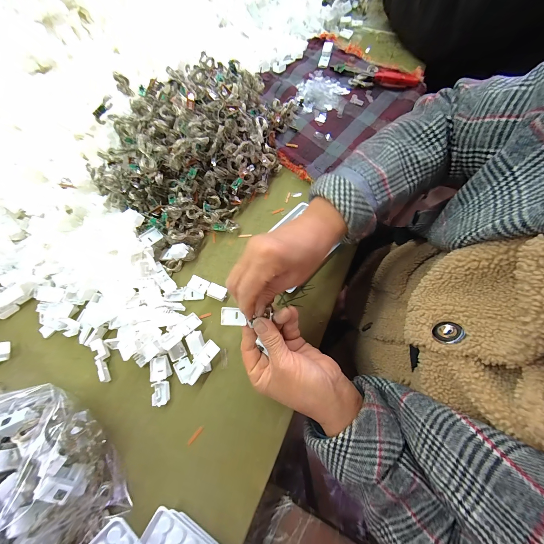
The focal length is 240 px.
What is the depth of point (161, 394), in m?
0.297
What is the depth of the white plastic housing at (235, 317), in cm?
26.0
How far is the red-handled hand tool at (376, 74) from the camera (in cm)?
47.8
